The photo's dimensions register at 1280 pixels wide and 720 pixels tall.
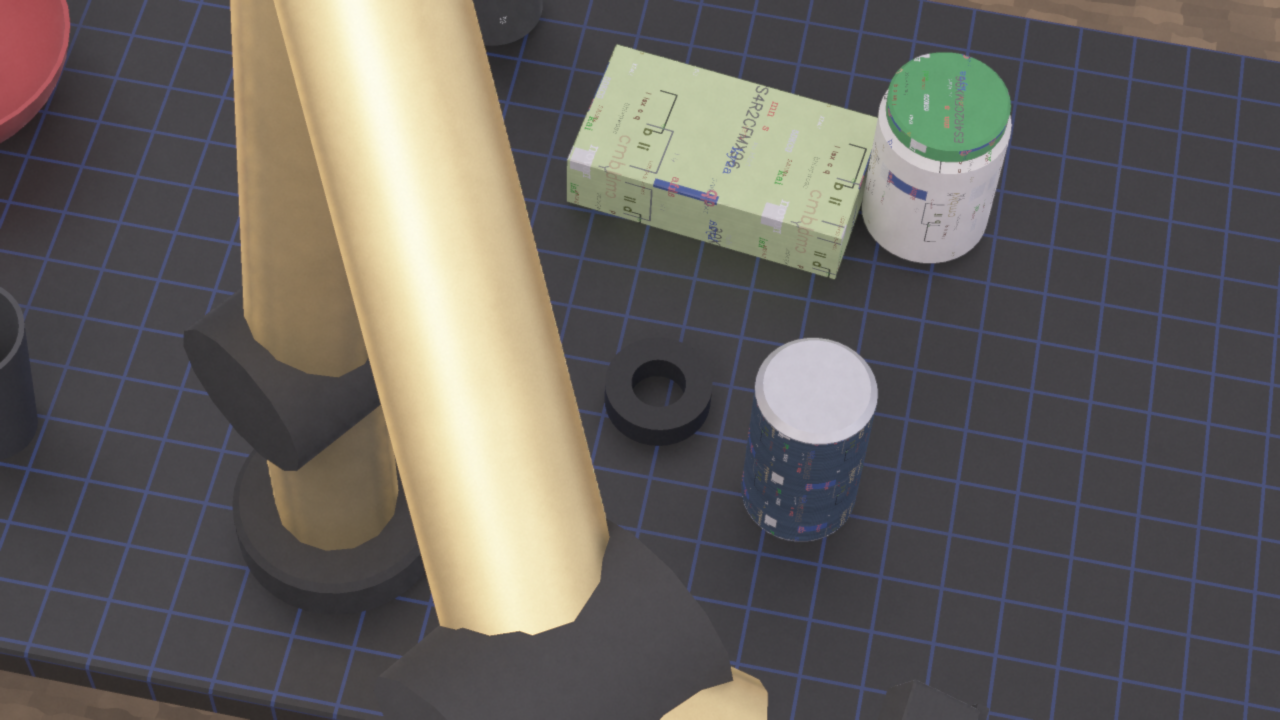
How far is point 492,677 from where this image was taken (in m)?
0.881

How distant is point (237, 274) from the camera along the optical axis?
1537 millimetres

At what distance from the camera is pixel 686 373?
4.883ft

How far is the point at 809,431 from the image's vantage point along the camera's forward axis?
1.352 metres

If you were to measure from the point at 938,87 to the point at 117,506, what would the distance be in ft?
1.737

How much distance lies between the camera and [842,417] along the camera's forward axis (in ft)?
4.452

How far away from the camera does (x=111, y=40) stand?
5.332ft

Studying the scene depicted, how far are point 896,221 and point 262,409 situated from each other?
0.452 meters

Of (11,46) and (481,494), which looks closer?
(481,494)

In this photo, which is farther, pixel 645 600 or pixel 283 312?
pixel 283 312

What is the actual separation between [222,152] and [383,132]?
0.732 m

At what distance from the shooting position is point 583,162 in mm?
1532

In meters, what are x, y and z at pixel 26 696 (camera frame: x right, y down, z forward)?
(-0.501, 0.275, 2.080)

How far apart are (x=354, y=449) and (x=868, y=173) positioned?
393 millimetres

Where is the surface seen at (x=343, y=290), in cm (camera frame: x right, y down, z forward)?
(-13.5, -3.2, 116.4)

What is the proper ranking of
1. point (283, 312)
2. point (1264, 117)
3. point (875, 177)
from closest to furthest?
point (283, 312), point (875, 177), point (1264, 117)

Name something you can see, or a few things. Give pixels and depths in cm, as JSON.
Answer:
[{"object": "jar", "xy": [936, 157], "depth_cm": 146.2}]

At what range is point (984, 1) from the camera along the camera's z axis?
8.164ft
